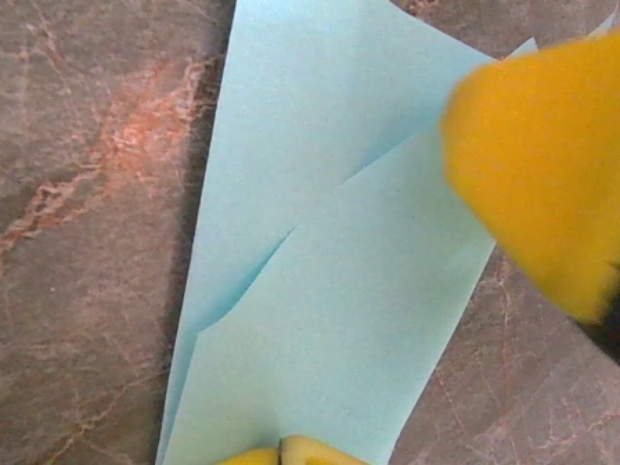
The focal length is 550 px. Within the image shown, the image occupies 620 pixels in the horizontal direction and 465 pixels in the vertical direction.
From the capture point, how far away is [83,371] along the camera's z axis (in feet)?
0.243

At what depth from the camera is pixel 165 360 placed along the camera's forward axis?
0.081 meters

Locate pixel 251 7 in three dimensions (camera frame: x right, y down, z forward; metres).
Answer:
(-0.009, -0.035, 0.087)

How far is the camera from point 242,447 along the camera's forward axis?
0.088 meters

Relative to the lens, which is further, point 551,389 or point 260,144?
point 551,389

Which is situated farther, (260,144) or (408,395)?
(408,395)

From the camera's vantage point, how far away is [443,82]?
0.365 feet

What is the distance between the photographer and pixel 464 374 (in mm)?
119

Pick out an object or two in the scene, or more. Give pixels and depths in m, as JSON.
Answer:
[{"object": "paper", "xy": [317, 307], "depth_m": 0.095}]

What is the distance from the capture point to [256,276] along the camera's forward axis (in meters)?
0.089

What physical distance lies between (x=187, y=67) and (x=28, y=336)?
0.148 ft

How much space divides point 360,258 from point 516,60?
1.62 inches

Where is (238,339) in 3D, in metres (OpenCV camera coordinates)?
(-0.012, 0.017, 0.087)

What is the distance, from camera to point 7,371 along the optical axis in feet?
0.225

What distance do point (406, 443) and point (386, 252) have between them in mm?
40

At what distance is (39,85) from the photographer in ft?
0.233

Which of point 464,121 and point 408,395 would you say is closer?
point 464,121

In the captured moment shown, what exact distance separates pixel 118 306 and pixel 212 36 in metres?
0.043
